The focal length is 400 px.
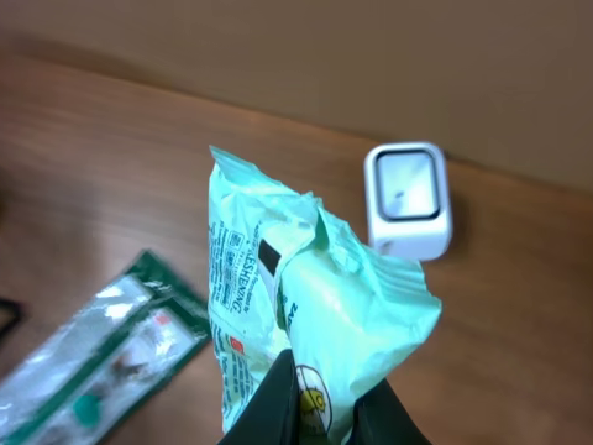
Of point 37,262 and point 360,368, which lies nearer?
point 360,368

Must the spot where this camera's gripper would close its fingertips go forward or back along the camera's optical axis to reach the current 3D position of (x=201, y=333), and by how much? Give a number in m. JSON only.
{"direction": "forward", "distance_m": 0.363}

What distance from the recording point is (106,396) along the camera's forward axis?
431 mm

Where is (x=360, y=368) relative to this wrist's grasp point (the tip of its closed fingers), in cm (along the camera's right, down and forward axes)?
(0.4, -0.9, -2.4)

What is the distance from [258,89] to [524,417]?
522 mm

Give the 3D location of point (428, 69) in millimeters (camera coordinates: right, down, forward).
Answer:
(150, -173, 443)

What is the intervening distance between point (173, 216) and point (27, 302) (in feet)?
0.645

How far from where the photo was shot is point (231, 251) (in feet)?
0.354

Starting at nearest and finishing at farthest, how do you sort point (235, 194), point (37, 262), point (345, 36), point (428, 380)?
point (235, 194) → point (428, 380) → point (345, 36) → point (37, 262)

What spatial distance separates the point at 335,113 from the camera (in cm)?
56.6

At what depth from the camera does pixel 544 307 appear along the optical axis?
0.439 m

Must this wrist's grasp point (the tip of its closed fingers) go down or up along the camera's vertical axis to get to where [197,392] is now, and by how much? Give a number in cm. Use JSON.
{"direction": "down", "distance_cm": 14.7}

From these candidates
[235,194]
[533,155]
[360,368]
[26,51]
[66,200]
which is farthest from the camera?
[26,51]

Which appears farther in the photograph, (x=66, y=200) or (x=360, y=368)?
(x=66, y=200)

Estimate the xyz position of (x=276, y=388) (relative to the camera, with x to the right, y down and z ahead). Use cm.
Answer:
(-0.4, 3.0, 7.2)

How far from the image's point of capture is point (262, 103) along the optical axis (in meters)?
0.610

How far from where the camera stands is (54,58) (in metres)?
0.720

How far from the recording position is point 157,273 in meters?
0.501

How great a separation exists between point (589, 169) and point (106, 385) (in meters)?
0.615

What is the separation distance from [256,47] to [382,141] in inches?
8.46

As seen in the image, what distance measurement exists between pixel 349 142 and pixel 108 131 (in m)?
0.370

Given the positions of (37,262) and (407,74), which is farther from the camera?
(37,262)

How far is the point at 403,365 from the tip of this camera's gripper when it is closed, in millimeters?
369

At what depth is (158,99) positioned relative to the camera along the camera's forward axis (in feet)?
2.164

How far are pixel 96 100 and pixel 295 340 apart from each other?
27.76 inches

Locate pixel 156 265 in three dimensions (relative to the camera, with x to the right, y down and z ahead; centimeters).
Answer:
(-17.2, 5.3, 50.9)

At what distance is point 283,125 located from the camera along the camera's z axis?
61.0cm
